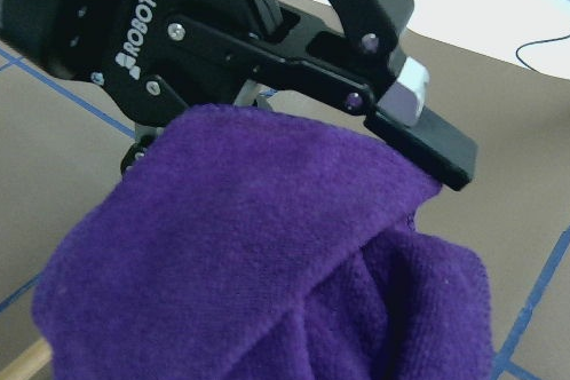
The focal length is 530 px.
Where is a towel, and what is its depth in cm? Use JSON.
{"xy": [253, 285], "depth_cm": 12.1}
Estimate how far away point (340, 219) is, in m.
0.13
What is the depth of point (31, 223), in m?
0.60
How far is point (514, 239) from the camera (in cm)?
52.6
